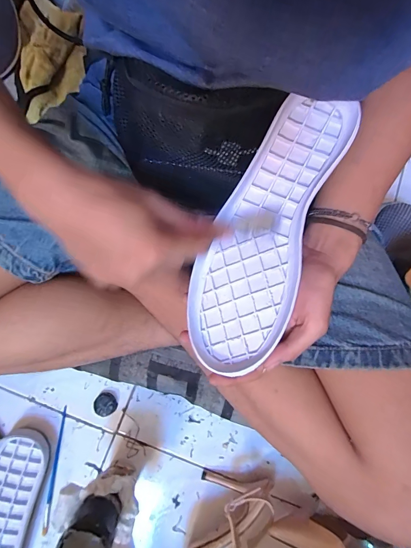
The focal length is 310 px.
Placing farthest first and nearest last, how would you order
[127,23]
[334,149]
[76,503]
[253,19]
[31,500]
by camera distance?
[31,500], [76,503], [334,149], [127,23], [253,19]

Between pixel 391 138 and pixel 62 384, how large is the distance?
0.520m

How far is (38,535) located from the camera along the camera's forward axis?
1.370 feet

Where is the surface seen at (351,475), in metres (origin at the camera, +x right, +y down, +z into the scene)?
(0.126, 0.174, 0.267)

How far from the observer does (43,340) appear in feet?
1.107

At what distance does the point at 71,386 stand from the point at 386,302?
43.0cm

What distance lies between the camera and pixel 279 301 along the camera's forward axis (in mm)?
286

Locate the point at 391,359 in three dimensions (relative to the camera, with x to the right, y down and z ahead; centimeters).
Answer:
(16.6, 7.6, 27.6)

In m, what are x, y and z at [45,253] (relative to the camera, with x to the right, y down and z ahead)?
(-0.174, -0.023, 0.334)

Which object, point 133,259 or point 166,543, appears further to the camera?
point 166,543

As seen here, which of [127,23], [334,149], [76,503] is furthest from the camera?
[76,503]

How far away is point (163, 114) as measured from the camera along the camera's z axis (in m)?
0.266

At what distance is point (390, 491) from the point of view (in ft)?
0.830

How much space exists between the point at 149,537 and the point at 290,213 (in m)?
0.460

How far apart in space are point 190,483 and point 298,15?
1.713 feet

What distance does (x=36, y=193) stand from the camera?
232 millimetres

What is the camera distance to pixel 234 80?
0.833 feet

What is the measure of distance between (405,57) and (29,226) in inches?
14.33

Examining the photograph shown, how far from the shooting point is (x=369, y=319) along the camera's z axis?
29.5 centimetres

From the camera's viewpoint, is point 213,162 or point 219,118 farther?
point 213,162

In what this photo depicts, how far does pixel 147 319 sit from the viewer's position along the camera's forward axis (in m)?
0.390

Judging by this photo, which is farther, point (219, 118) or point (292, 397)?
point (292, 397)

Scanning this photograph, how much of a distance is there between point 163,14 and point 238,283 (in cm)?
22.7
